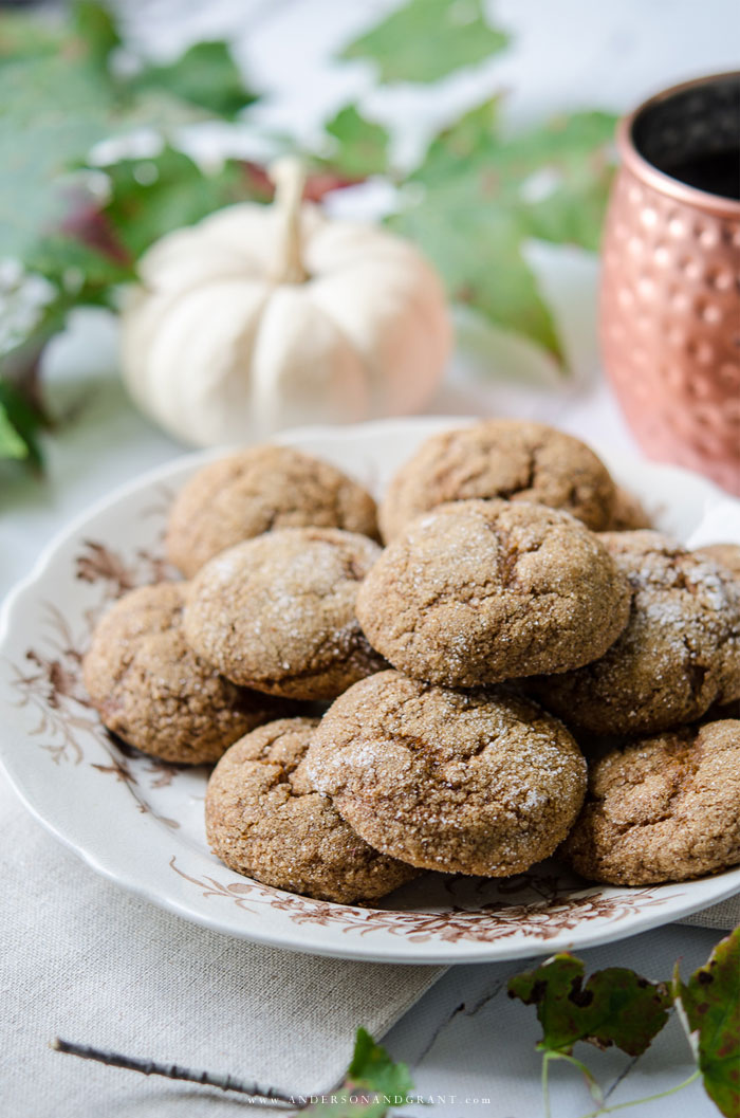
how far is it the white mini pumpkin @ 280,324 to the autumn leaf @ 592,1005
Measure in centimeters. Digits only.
22.6
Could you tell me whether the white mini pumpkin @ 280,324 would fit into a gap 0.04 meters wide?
No.
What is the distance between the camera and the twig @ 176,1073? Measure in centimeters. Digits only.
31.0
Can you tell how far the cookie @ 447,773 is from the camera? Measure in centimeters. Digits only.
31.8
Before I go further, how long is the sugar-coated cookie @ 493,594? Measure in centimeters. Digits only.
5.4
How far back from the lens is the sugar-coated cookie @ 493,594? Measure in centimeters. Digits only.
32.7
